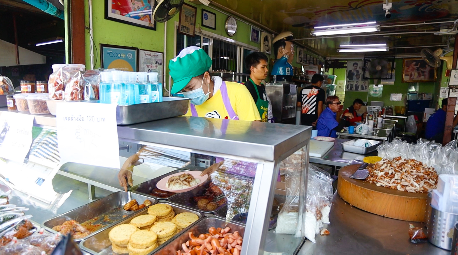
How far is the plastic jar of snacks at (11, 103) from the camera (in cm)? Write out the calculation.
Opposite edges: (9, 95), (12, 110)
True size ≈ 8.5 cm
Apparent size = √((12 - 9)² + (110 - 95)²) = 15 px
Focal length ≈ 270 px
Distance = focal length × true size / apparent size = 270 × 8.5 / 15 = 153.0 cm
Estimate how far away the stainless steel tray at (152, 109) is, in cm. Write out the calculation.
Opposite edges: (116, 116), (189, 102)
True size ≈ 31.8 cm
Apparent size = √((189 - 116)² + (116 - 102)²) = 74 px
Distance = focal length × true size / apparent size = 270 × 31.8 / 74 = 116.0 cm
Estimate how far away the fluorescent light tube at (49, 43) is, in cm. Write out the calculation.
Opposite edges: (35, 45), (62, 40)
True size ≈ 31.6 cm
Apparent size = √((62 - 35)² + (45 - 40)²) = 27 px
Distance = focal length × true size / apparent size = 270 × 31.6 / 27 = 316.0 cm
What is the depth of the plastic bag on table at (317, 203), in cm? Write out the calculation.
Opposite edges: (319, 168), (313, 242)
True size ≈ 37.7 cm
Apparent size = √((319 - 313)² + (242 - 168)²) = 74 px
Distance = focal length × true size / apparent size = 270 × 37.7 / 74 = 137.6 cm
